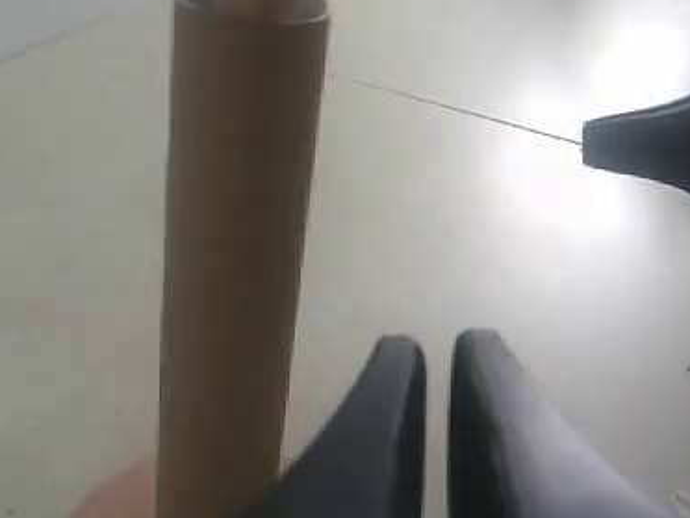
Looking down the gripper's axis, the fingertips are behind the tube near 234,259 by 175 mm.
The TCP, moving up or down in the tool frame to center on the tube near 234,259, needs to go 54 mm down.
